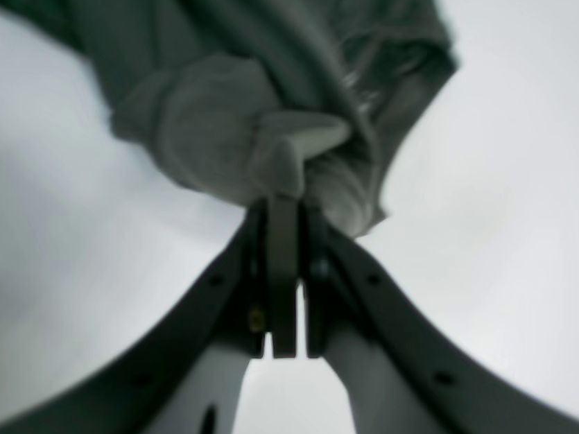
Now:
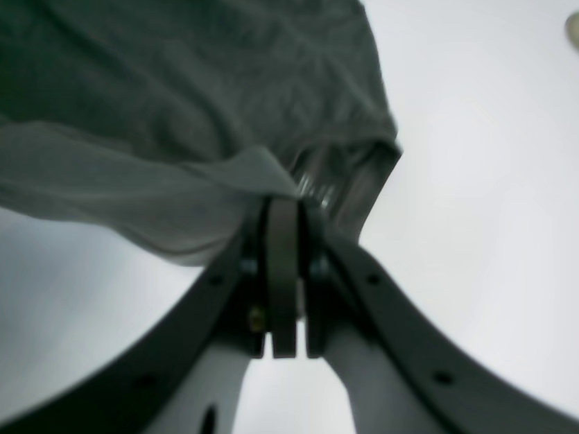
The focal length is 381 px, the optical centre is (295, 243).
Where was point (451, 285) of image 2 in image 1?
[512, 216]
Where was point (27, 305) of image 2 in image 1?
[42, 223]
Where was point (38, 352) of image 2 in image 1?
[58, 274]
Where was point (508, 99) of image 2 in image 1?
out of view
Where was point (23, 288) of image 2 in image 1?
[37, 204]
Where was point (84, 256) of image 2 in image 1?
[100, 170]
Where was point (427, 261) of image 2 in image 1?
[486, 187]
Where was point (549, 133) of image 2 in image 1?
out of view
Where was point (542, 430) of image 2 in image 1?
on the gripper
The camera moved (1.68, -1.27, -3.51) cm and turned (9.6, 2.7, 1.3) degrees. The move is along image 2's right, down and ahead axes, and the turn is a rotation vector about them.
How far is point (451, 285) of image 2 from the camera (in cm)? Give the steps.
In image 1: (512, 216)
Lens distortion: small
Without the rotation = (512, 216) rotated by (-9.6, -2.7, -1.3) degrees = (489, 275)
Parallax in x = 489 - 451 = 38 px
Pixels from centre = 489 - 295 = 194 px
Depth = (focal length * move right - pixels from centre * move ahead) / parallax = (381 * 1.68 - 194 * (-3.51)) / 38 = (640.08 - (-680.94)) / 38 = 1321.02 / 38 = 34.8 cm
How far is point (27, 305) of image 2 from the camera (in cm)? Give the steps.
In image 1: (42, 223)
Lens distortion: small
Without the rotation = (42, 223) rotated by (-9.6, -2.7, -1.3) degrees = (14, 294)
Parallax in x = 14 - 27 = -13 px
Pixels from centre = 14 - 295 = -281 px
Depth = (focal length * move right - pixels from centre * move ahead) / parallax = (381 * 1.68 - (-281) * (-3.51)) / (-13) = (640.08 - 986.31) / (-13) = -346.23 / (-13) = 26.6 cm
